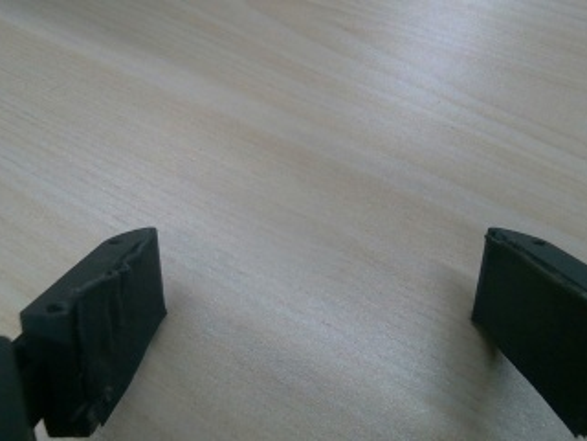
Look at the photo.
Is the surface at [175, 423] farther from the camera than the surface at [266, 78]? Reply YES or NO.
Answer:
NO.
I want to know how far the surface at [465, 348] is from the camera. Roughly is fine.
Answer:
4 inches.
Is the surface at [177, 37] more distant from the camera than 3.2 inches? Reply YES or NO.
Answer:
YES.
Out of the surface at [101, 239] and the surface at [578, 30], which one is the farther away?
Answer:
The surface at [578, 30].
